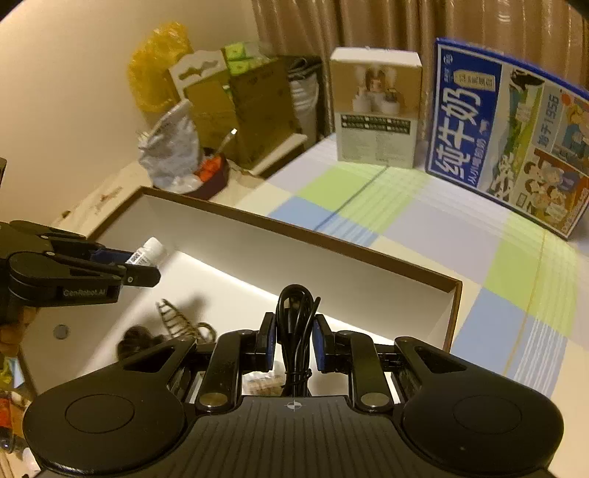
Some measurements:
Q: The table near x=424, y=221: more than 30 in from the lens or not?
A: No.
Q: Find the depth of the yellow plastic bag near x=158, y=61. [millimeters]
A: Approximately 951 mm.
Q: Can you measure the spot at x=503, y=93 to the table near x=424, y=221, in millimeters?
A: Approximately 219 mm.
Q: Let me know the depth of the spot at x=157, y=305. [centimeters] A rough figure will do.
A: Approximately 32 cm.
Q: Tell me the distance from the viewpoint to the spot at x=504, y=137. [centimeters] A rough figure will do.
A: Approximately 27 cm.
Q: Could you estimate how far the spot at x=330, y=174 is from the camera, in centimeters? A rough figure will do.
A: Approximately 44 cm.
